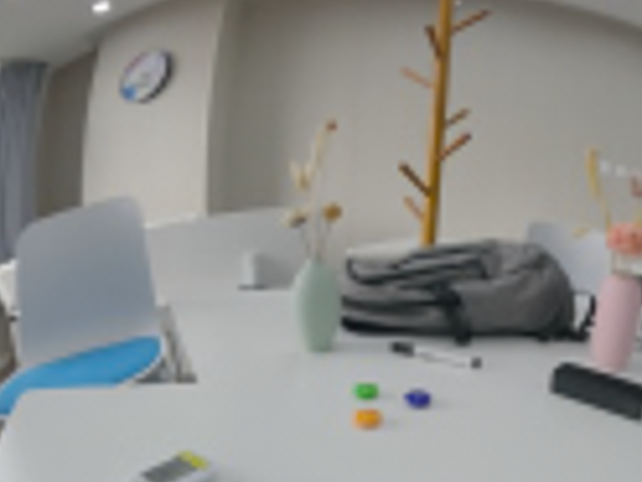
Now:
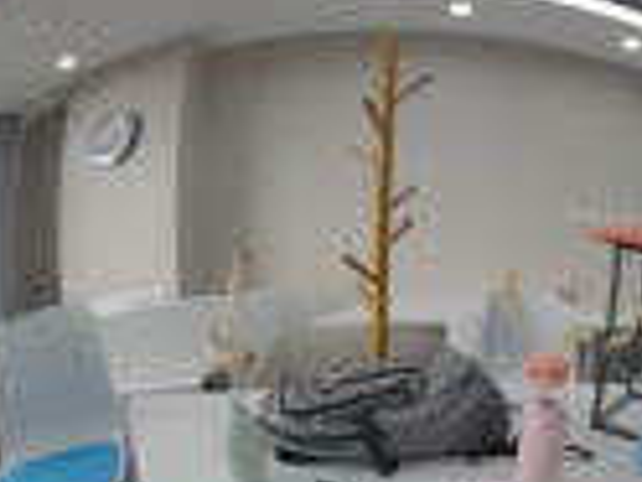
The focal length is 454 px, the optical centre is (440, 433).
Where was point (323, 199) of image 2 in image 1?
[357, 137]
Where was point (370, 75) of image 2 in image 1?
[411, 22]
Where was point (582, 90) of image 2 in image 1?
[614, 51]
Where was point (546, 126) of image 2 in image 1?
[578, 82]
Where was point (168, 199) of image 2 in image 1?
[200, 132]
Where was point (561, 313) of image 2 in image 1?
[599, 247]
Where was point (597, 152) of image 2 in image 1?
[628, 110]
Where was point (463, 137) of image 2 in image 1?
[497, 86]
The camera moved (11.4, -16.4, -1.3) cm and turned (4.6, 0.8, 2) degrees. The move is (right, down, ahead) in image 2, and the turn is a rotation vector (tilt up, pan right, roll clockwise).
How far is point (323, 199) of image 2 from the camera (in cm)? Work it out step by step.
Match in image 1: (357, 137)
Lens distortion: too large to triangulate
Estimated depth ≈ 242.6 cm
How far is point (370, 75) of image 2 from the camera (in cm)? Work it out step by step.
Match in image 1: (411, 22)
Lens distortion: too large to triangulate
Estimated depth ≈ 211.6 cm
